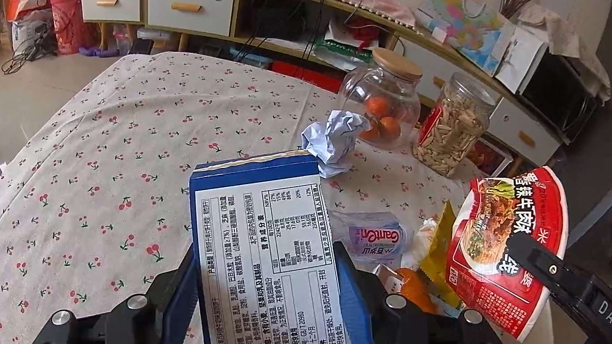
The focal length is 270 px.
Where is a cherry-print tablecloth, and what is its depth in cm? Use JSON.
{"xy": [64, 208], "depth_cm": 24.0}
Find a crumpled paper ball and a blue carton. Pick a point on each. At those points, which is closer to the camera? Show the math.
Crumpled paper ball: at (333, 143), depth ≈ 30.2 cm
Blue carton: at (266, 270), depth ≈ 10.6 cm
Compare the depths: 10.6 < 30.2
Closer: blue carton
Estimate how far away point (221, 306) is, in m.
0.101
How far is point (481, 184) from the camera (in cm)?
16.0
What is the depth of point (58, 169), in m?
0.270
